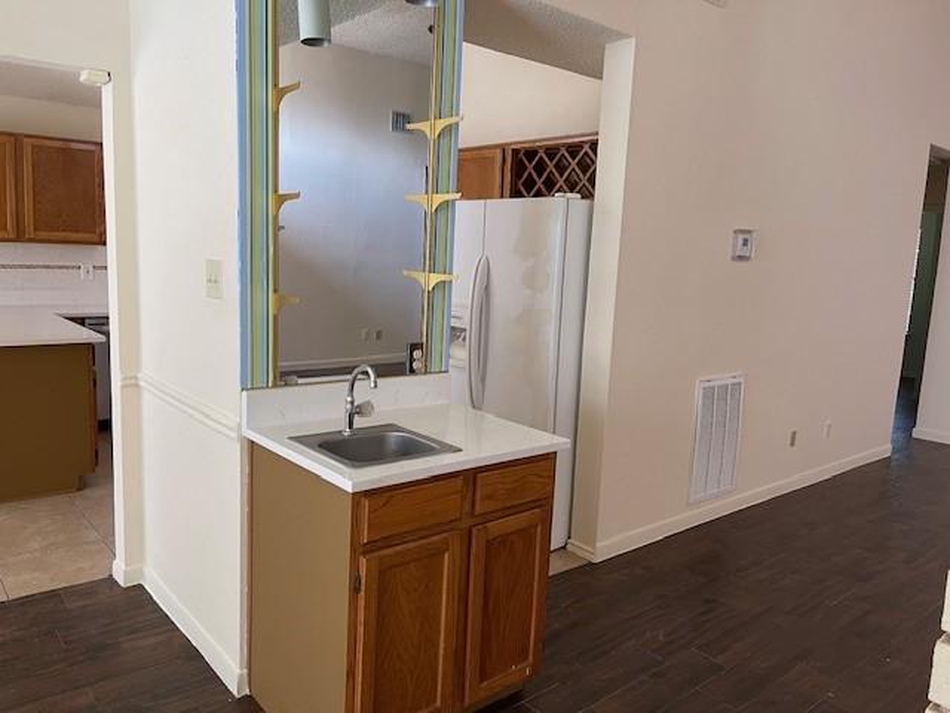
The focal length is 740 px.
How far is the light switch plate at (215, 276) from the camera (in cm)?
235.7
